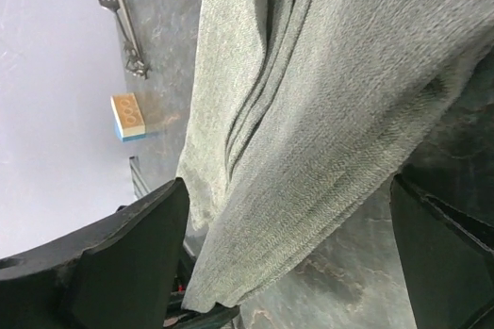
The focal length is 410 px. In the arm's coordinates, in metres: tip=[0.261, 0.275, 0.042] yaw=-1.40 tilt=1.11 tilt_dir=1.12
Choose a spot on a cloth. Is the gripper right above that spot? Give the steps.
Cloth: pixel (354, 19)
Spot straight below the gripper: (289, 183)
Offset right in the image ≈ 0.018 m
Offset up in the image ≈ 0.059 m
Image right, in the arm's axes = (cos(yaw), sin(yaw)) = (cos(-1.40), sin(-1.40)) = (0.170, -0.985)
Image up, in the arm's axes = (-sin(yaw), cos(yaw)) = (0.985, 0.170)
Move = offset right × image right + offset up × image up = 0.018 × (0.170, -0.985) + 0.059 × (0.985, 0.170) = (0.061, -0.008) m
Goal = tip + move = (0.261, 0.275) + (0.061, -0.008) = (0.322, 0.267) m
Distance to move = √(0.061² + (-0.008)²) = 0.062 m
Lined up (within 0.02 m)? 0.062 ≥ 0.02, so no
